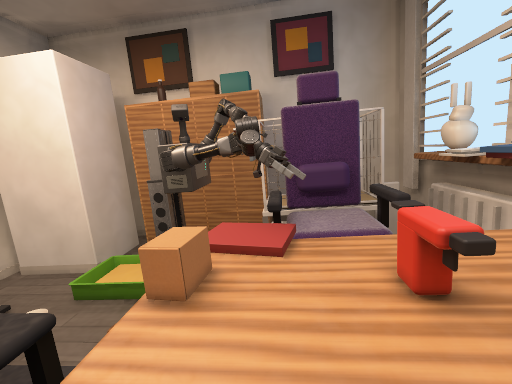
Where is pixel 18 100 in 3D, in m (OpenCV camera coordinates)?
(-2.074, -0.799, 2.138)

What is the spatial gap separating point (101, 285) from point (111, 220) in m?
0.907

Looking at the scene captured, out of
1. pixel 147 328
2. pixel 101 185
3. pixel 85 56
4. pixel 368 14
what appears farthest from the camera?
pixel 85 56

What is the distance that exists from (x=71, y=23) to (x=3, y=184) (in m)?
1.962

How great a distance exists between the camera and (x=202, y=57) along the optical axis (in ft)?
9.626

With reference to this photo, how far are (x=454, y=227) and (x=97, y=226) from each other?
2.745 m

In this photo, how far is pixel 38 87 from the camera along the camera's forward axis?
209.9 cm

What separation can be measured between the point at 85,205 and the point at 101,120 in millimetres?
909

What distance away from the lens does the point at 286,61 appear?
9.180 ft

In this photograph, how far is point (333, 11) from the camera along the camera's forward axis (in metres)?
2.707

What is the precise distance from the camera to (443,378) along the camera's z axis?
310 millimetres

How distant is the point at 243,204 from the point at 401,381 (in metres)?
2.294

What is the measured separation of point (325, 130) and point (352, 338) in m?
1.447

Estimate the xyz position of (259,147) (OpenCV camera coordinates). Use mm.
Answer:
(12, -150, 827)

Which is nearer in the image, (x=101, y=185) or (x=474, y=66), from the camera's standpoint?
(x=474, y=66)

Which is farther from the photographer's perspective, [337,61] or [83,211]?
[337,61]

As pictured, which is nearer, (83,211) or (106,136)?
(83,211)

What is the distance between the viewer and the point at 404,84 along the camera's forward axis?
2465 mm

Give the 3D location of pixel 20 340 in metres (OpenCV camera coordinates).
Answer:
(-0.882, 0.556, 0.917)

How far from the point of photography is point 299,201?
1746 millimetres

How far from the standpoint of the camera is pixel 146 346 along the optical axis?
40.7cm

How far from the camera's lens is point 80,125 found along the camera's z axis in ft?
7.436

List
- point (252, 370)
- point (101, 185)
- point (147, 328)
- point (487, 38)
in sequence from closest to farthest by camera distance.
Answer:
point (252, 370) → point (147, 328) → point (487, 38) → point (101, 185)
